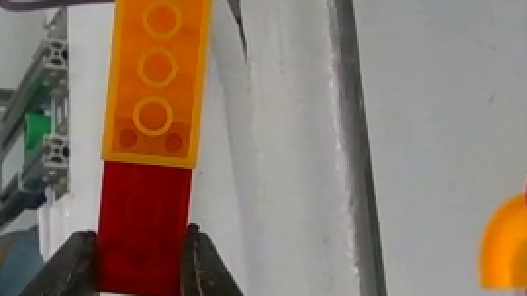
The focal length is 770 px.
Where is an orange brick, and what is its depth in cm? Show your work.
Location: (159, 57)
Endpoints: (111, 63), (205, 72)
Apparent span = sqrt((205 - 111)^2 + (72 - 63)^2) = 94 px
Actual span ≈ 1.5 cm
Depth = focal length * actual span / apparent span = 770 * 1.5 / 94 = 12.3 cm
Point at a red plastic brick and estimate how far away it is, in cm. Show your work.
Location: (145, 197)
Endpoints: (98, 226), (184, 233)
Apparent span = sqrt((184 - 98)^2 + (233 - 226)^2) = 86 px
Actual span ≈ 1.5 cm
Depth = focal length * actual span / apparent span = 770 * 1.5 / 86 = 13.4 cm
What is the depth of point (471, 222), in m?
0.302
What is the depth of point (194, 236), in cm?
13.5
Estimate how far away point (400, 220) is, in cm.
34.1
